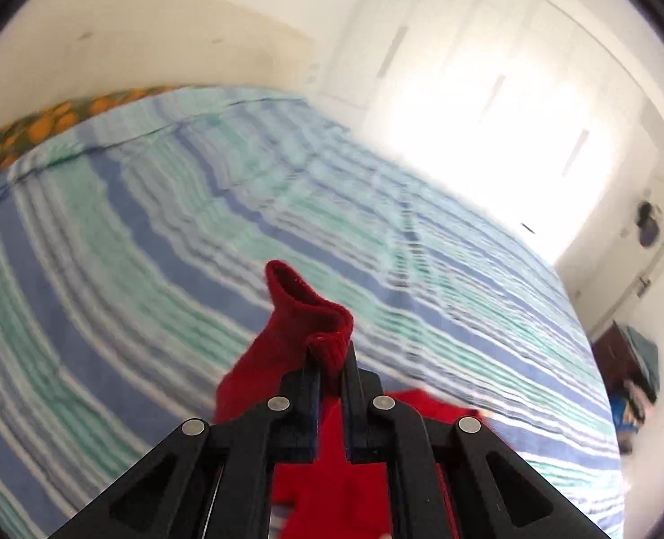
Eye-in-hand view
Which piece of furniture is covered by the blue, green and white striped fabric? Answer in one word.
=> Bed
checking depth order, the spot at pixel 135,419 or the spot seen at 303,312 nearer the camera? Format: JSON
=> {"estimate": "spot seen at 303,312"}
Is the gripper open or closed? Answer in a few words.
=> Closed, or nearly so
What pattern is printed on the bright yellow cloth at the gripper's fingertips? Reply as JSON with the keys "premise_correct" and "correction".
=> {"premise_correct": false, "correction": "The cloth at the fingertips is plain red, not bright yellow, and has no printed pattern."}
